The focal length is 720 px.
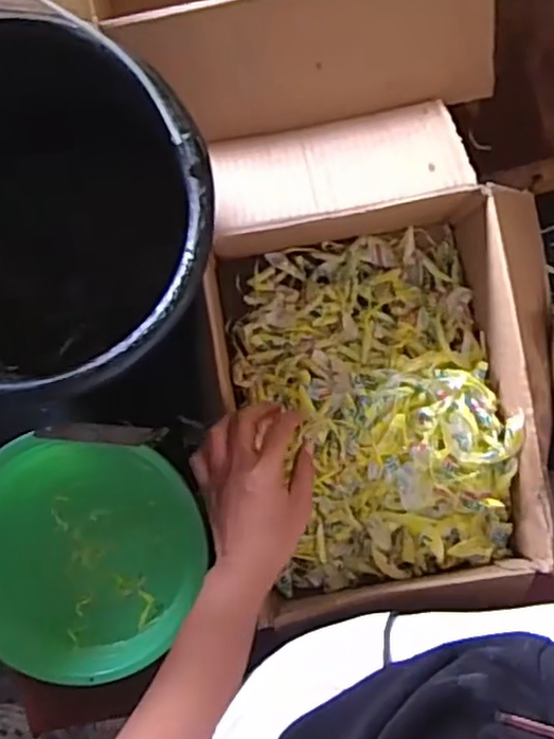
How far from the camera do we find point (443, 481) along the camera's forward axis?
2.096 feet

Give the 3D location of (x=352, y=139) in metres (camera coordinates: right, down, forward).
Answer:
(0.067, -0.202, 0.660)

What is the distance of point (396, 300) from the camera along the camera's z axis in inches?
27.89

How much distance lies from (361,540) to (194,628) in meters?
0.221

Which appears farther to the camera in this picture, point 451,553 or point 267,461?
point 451,553

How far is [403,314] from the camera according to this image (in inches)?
27.61

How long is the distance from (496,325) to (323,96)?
0.255 meters

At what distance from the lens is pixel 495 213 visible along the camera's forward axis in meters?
0.606

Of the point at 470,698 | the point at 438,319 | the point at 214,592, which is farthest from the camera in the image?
the point at 438,319

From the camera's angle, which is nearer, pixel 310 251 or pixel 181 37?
pixel 181 37

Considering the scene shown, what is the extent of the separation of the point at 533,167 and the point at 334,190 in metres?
0.256

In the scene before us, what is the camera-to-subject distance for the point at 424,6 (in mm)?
631

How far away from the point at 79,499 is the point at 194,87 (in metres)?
0.389

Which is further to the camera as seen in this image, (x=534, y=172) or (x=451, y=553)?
(x=534, y=172)

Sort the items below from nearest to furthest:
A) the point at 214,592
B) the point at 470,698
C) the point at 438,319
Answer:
the point at 470,698 → the point at 214,592 → the point at 438,319

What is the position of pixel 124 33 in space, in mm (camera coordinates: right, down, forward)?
(-125, -273, 614)

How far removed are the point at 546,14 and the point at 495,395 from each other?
1.306 feet

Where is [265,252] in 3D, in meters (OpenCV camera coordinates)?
(-0.011, -0.112, 0.719)

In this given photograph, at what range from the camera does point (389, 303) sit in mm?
709

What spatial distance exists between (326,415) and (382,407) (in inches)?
2.07

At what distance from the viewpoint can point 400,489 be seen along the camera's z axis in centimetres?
65.0

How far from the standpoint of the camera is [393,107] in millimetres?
669

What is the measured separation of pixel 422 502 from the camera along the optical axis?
0.652 metres
